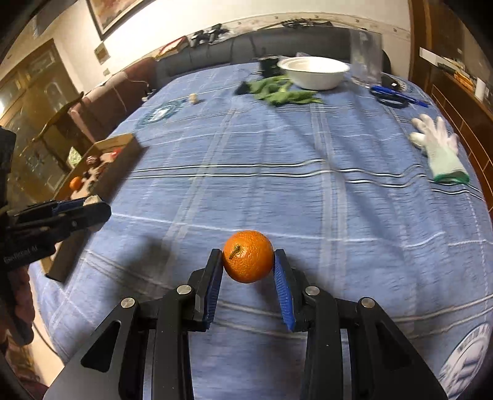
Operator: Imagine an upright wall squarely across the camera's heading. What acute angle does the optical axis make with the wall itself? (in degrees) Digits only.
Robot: 38
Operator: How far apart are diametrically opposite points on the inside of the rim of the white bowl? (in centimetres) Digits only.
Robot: 13.2
